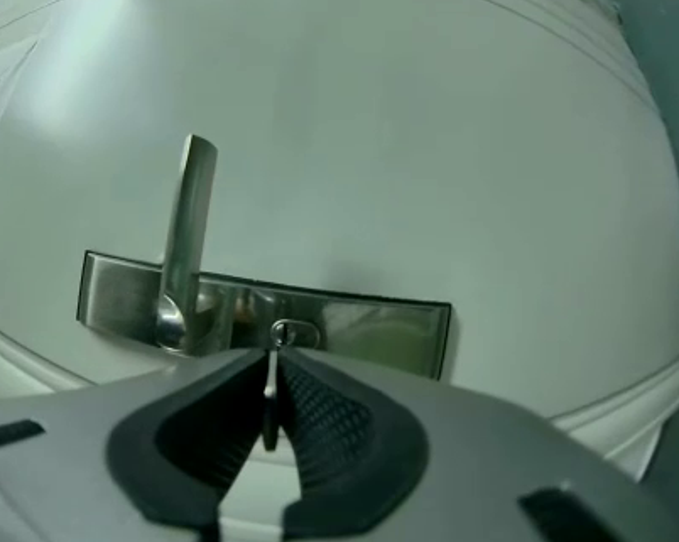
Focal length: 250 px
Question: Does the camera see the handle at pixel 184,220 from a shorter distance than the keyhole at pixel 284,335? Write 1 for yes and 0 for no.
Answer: 1

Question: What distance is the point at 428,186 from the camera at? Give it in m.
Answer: 0.220 m

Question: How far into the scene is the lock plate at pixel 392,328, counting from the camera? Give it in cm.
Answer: 20.7 cm

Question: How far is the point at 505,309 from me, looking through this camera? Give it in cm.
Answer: 23.7 cm

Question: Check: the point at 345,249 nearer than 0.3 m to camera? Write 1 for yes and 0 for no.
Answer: 1

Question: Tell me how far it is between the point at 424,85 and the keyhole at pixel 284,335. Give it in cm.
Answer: 27.0 cm

